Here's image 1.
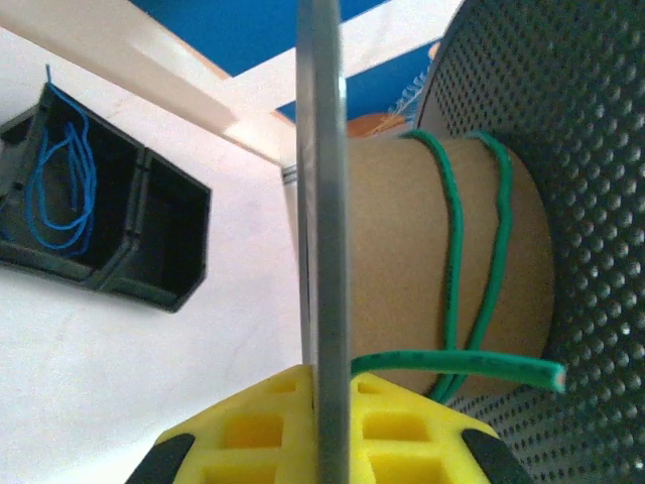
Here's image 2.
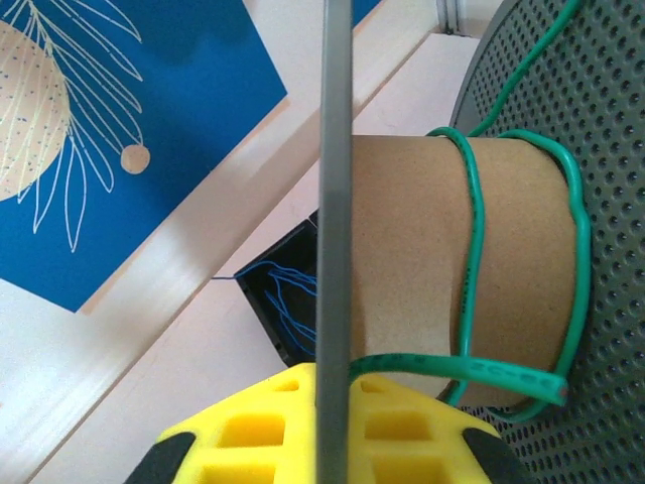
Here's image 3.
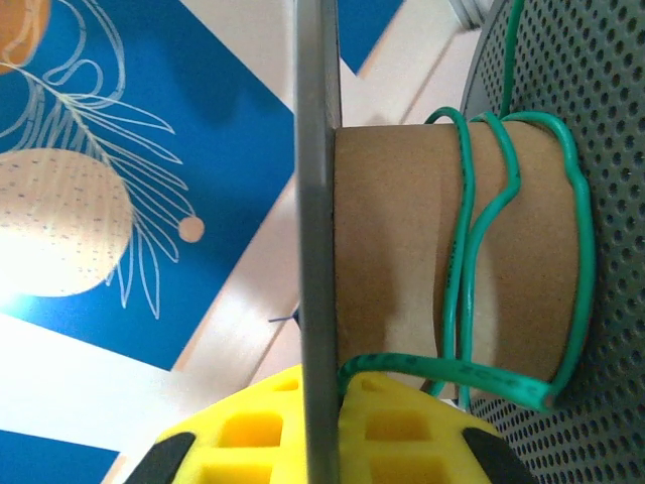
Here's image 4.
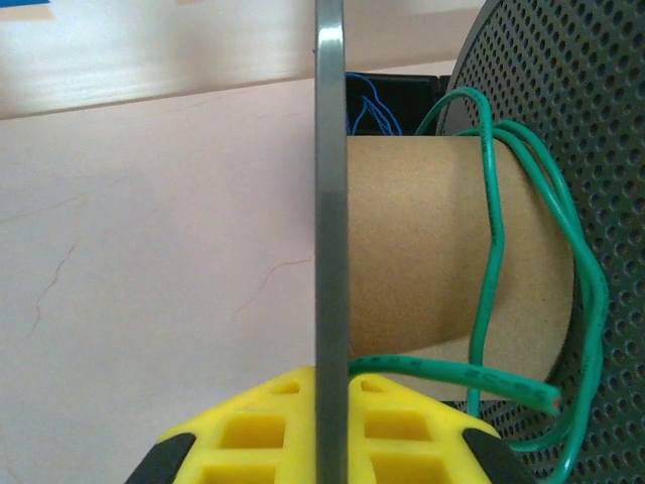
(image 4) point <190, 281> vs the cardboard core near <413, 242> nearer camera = cardboard core near <413, 242>
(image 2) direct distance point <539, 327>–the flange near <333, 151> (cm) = 8.2
